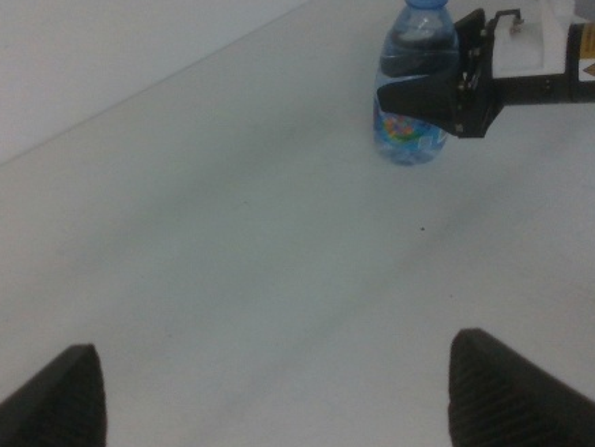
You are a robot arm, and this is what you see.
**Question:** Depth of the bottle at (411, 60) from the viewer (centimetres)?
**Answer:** 49.0 cm

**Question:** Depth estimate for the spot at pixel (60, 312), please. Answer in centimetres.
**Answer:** 49.7 cm

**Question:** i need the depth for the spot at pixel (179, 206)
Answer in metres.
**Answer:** 0.571 m

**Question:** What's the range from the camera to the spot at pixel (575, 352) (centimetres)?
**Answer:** 44.3 cm

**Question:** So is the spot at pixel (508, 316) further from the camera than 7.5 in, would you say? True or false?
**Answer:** true

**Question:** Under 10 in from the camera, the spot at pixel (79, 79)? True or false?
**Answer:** false

